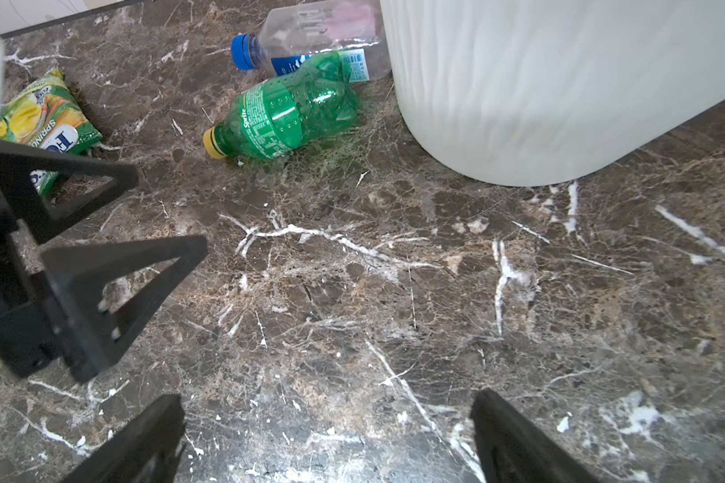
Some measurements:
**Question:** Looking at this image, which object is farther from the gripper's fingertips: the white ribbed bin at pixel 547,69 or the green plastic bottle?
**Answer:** The green plastic bottle

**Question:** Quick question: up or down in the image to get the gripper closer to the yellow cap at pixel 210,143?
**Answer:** Up

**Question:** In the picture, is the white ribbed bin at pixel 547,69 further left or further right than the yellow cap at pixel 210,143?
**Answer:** Right

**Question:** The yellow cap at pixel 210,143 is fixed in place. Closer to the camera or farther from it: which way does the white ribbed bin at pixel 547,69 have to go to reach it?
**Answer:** Farther

